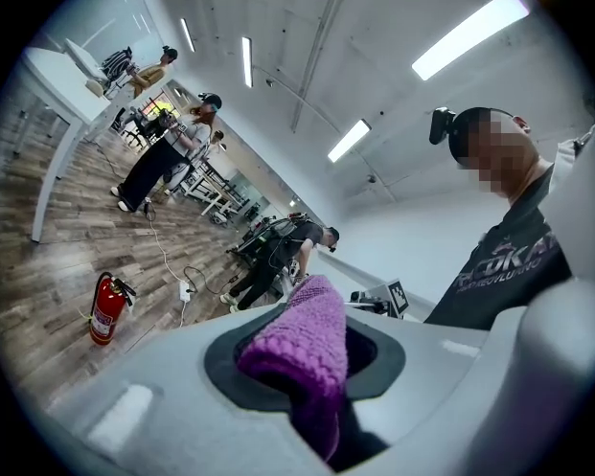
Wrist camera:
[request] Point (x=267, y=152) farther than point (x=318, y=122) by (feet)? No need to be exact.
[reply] 3 ft
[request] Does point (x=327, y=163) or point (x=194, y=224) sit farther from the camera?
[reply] point (x=327, y=163)
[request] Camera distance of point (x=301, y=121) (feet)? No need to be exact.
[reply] 10 ft
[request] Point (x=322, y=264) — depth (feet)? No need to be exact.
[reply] 11 ft
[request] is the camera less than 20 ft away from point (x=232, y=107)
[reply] yes
